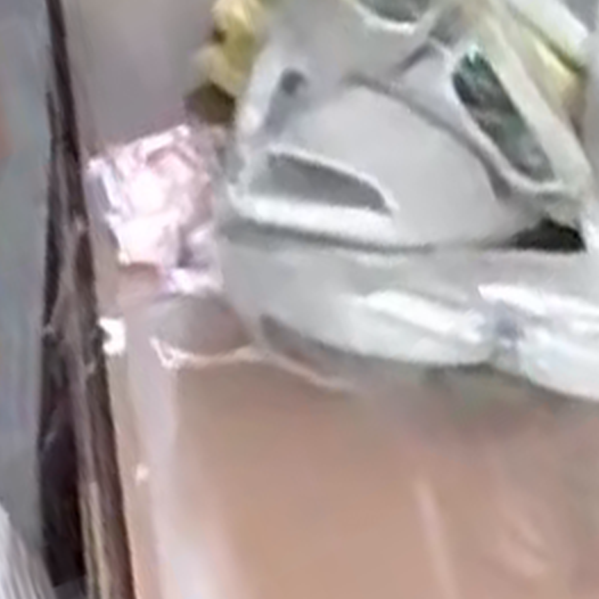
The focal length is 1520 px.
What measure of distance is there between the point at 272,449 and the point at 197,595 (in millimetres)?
99

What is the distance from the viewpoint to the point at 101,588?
72.1cm

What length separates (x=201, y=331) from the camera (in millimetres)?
831

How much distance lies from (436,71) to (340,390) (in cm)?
20.5

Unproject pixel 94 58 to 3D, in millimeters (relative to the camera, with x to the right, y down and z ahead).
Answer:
(-198, -232, 1477)

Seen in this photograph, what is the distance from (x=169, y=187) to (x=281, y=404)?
0.184 meters

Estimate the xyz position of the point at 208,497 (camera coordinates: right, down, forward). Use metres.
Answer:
(-0.045, 0.098, 0.748)

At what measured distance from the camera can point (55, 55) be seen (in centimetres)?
147.2

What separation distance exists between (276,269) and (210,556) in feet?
0.541

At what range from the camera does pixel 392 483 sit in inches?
29.01

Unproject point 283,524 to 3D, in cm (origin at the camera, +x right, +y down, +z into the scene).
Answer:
(-0.8, 10.9, 73.2)

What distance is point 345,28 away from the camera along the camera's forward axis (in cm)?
90.2

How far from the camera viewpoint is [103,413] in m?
0.807

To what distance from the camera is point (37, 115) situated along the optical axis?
59.87 inches

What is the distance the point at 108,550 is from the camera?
0.736 metres

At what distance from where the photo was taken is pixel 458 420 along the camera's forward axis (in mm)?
757
